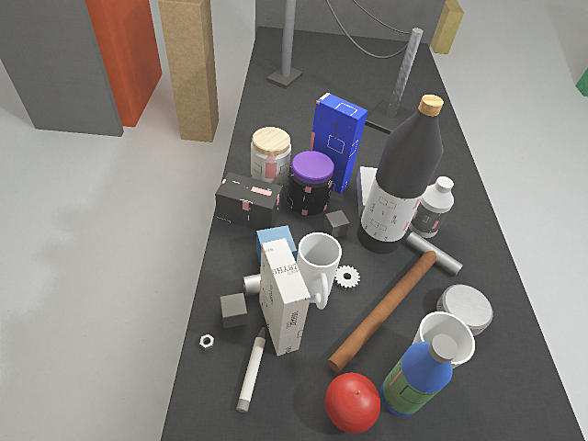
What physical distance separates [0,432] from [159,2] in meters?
1.467

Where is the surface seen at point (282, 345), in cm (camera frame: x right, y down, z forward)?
(-1.7, 18.8, 58.7)

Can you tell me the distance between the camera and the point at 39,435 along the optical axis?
3.504ft

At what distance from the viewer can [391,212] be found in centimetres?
67.2

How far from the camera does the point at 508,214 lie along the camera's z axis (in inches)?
70.05

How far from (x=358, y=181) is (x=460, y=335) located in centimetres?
39.7

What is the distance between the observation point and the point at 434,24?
52.87 inches

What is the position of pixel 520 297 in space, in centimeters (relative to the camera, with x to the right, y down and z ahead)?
(41.8, 14.1, 72.2)

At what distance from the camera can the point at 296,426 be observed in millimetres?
549

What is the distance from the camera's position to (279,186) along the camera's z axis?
0.753 metres

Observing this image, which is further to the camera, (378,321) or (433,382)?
(378,321)

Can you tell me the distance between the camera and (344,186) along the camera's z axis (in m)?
0.854

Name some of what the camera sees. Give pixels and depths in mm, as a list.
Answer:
- marker (252,372): 577 mm
- box (248,202): 720 mm

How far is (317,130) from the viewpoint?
787 millimetres

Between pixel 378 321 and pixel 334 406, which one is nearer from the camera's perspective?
pixel 334 406

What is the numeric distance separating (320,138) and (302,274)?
0.305m

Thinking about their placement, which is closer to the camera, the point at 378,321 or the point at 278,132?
the point at 378,321

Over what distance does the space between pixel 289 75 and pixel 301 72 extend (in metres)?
0.044
